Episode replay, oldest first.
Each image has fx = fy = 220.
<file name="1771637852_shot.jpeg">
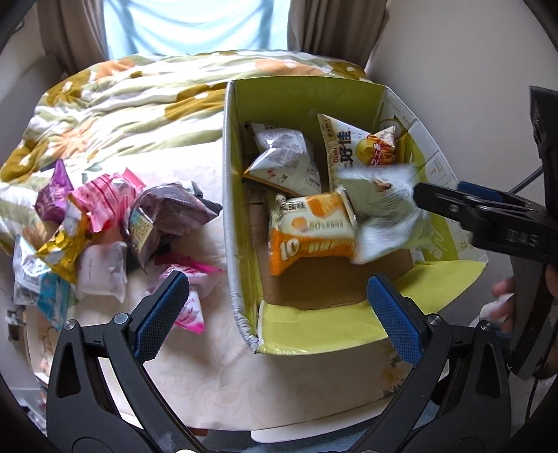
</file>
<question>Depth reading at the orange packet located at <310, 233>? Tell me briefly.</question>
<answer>About 21.8 cm from the camera.</answer>
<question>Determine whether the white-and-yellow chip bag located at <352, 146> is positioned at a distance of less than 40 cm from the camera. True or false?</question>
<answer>True.</answer>
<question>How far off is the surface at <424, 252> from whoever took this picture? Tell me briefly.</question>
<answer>24.2 cm, roughly.</answer>
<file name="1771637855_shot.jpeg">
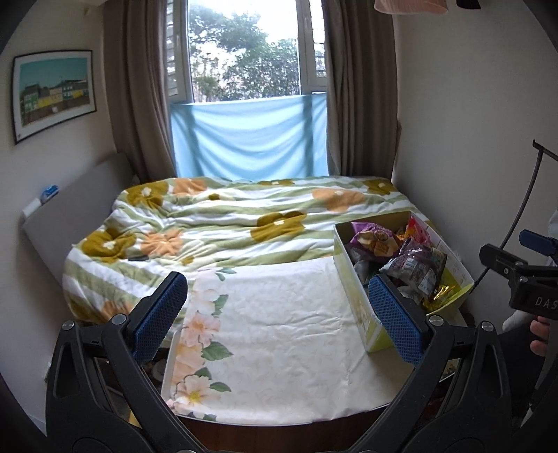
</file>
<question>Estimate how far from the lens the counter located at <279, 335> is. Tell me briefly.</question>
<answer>Estimated at 40.5 cm.</answer>
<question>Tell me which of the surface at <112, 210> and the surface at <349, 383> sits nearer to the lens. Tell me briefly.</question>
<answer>The surface at <349, 383> is closer to the camera.</answer>
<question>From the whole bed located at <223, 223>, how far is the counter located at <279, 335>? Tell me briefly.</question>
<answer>Roughly 78.0 cm in a straight line.</answer>
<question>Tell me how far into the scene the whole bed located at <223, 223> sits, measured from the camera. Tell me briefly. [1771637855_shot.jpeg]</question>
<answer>Maybe 109.6 cm.</answer>
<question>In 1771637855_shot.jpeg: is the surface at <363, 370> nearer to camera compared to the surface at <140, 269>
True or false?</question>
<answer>True.</answer>
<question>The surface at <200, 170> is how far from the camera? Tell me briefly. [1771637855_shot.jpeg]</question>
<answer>Roughly 168.5 cm from the viewpoint.</answer>
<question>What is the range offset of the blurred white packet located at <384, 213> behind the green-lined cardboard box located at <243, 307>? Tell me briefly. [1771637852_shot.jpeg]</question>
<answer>It's 10.6 cm deeper.</answer>
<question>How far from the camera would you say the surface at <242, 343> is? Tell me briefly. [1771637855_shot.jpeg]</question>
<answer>The surface at <242, 343> sits about 38.9 cm away.</answer>
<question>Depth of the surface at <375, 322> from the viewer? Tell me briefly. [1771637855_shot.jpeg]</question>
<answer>The camera is 29.0 cm from the surface at <375, 322>.</answer>
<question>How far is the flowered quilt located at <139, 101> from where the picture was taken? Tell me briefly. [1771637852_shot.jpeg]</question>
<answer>Estimated at 64.9 cm.</answer>
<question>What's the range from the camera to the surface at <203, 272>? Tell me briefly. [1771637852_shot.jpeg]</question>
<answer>It's 21.6 cm away.</answer>
